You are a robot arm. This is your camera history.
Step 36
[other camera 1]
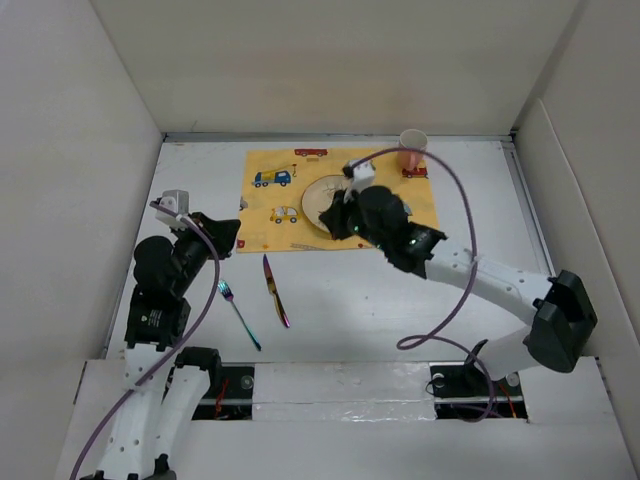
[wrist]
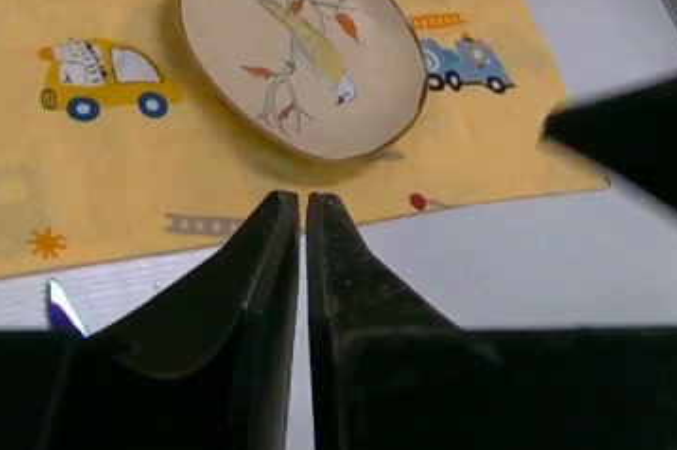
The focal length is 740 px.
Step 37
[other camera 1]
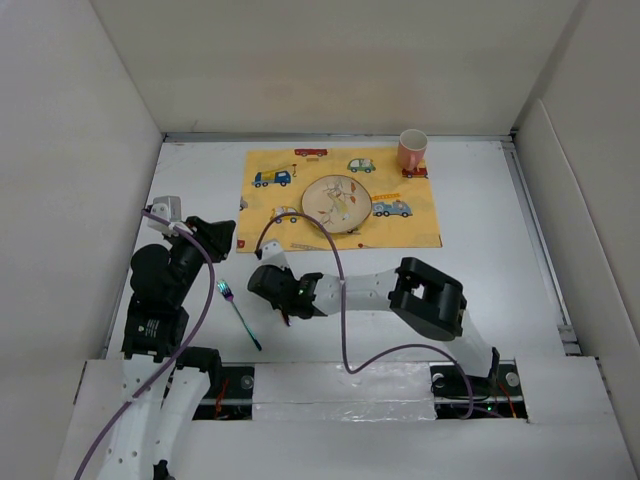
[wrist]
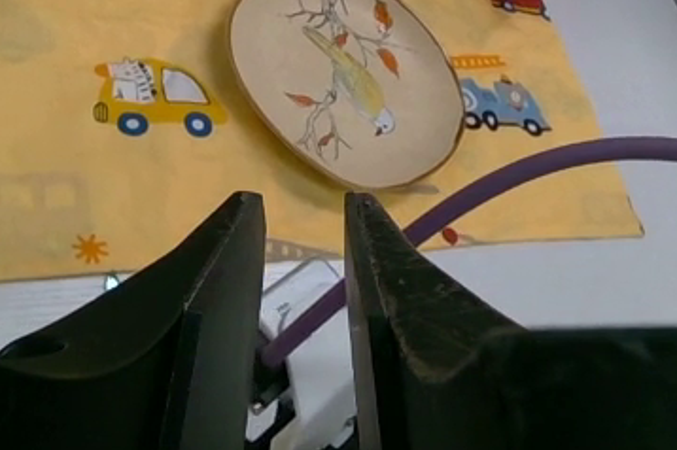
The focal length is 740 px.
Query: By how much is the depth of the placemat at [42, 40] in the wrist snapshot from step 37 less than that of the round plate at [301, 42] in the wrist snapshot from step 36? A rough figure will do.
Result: 86 millimetres.
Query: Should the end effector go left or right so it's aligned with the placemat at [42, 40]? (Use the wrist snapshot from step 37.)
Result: Left.
